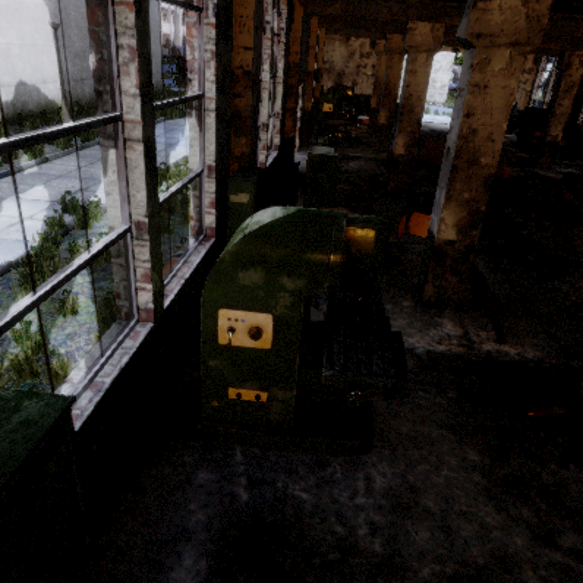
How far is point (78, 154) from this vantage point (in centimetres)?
1357

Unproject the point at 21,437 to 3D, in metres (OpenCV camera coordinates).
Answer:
(-0.97, 0.52, 1.76)

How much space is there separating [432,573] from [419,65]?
10.3 m

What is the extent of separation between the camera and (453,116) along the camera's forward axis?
18.9 feet

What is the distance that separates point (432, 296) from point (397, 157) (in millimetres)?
6047

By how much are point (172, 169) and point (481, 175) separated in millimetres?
9372

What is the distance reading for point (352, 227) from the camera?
11.1ft

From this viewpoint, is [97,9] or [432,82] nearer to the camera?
[97,9]

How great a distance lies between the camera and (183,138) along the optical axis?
56.0ft

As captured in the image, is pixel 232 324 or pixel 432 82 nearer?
pixel 232 324

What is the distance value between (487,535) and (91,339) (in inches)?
161

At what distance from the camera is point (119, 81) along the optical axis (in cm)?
301

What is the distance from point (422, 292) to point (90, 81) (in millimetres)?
20536

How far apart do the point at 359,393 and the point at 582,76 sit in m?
23.7

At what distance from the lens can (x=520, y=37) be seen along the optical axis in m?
4.91

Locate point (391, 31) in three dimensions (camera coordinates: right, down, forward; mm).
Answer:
(3421, -8818, 15409)

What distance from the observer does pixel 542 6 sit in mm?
4763

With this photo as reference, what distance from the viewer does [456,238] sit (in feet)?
19.7

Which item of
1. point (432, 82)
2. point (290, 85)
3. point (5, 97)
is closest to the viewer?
point (290, 85)

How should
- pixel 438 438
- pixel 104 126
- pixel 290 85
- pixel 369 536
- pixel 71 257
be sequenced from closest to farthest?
1. pixel 104 126
2. pixel 369 536
3. pixel 438 438
4. pixel 71 257
5. pixel 290 85

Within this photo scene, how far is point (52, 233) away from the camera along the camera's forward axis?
7551mm

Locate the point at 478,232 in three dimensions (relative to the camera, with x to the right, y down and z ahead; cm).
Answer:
(243, -78, 595)
